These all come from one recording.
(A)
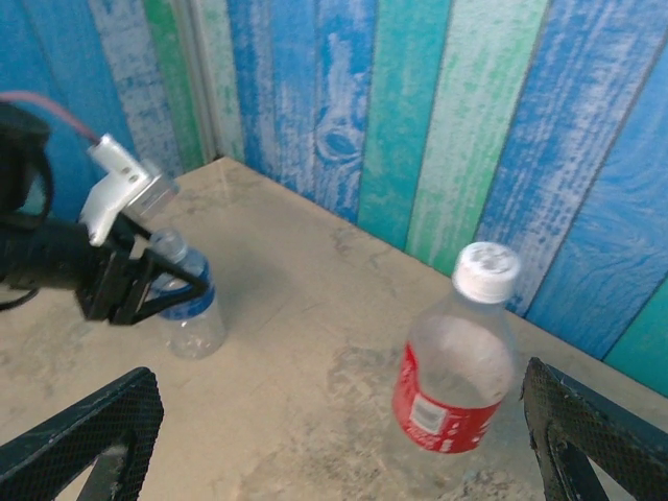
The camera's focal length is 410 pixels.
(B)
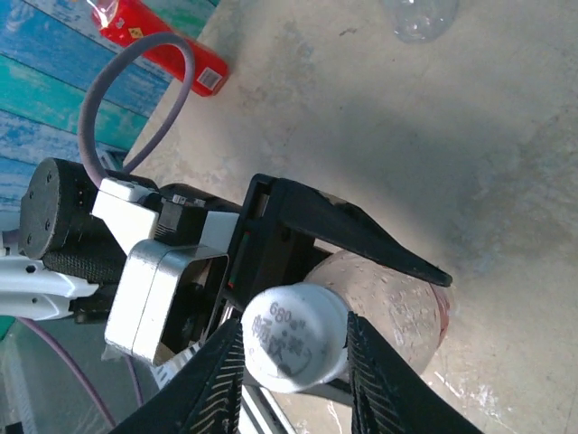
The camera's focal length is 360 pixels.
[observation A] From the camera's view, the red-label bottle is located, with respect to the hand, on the right.
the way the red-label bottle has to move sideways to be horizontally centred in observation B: right.
